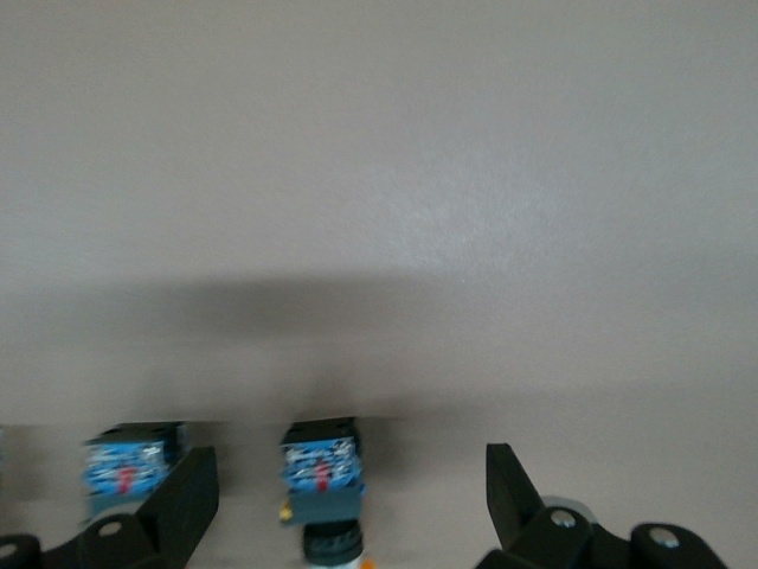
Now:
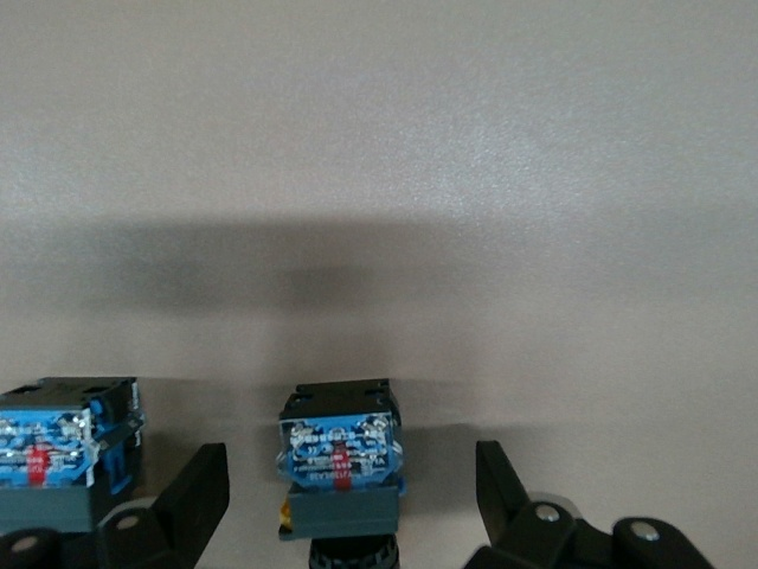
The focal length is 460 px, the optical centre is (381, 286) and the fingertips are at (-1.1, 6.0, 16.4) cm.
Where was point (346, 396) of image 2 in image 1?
[324, 429]
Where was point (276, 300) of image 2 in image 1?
[285, 347]
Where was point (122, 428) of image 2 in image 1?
[176, 455]
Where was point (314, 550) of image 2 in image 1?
[306, 532]
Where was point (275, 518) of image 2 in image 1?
[280, 512]
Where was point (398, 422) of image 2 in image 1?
[357, 444]
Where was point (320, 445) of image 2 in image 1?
[306, 461]
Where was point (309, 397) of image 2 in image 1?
[299, 430]
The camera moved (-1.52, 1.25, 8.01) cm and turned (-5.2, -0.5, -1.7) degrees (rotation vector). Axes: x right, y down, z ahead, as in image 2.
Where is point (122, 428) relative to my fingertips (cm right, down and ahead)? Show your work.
Same point in image 1: (176, 455)
Lens distortion: small
Corrected for the turn = (176, 455) rotated by (5.2, 0.5, 1.7) degrees = (182, 403)
Shift in x = 182 - 122 = 60 px
Pixels from centre = 182 - 381 = -199 px
Depth = (focal length * move right - pixels from centre * move ahead) / shift = (460 * (-1.52) - (-199) * 8.01) / 60 = (-699.2 - (-1593.99)) / 60 = 894.79 / 60 = 14.9 cm
Right of the camera = (x - centre x) * depth / focal length = (122 - 381) * 14.9 / 460 = -8.4 cm
Down from the camera = (y - centre y) * depth / focal length = (428 - 286) * 14.9 / 460 = 4.6 cm
From the fingertips = (right, down, depth) - fingertips = (-8.4, 4.6, 14.9) - (-1.1, 6.0, 16.4) = (-7.3, -1.4, -1.5) cm
Would closing now pinch that exact spot? no
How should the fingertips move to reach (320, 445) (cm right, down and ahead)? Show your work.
Same point in image 1: (306, 461)
Lens distortion: small
Corrected for the turn = (306, 461) rotated by (5.2, 0.5, 1.7) degrees = (308, 412)
Shift in y = 412 - 445 = -33 px
Pixels from centre = 412 - 286 = 126 px
Depth = (focal length * move down - pixels from centre * move ahead) / shift = (460 * 1.25 - 126 * 8.01) / (-33) = (575 - 1009.26) / (-33) = -434.26 / (-33) = 13.2 cm
Right of the camera = (x - centre x) * depth / focal length = (320 - 381) * 13.2 / 460 = -1.8 cm
Down from the camera = (y - centre y) * depth / focal length = (445 - 286) * 13.2 / 460 = 4.6 cm
From the fingertips = (right, down, depth) - fingertips = (-1.8, 4.6, 13.2) - (-1.1, 6.0, 16.4) = (-0.7, -1.4, -3.2) cm
Would closing now pinch that exact spot? maybe
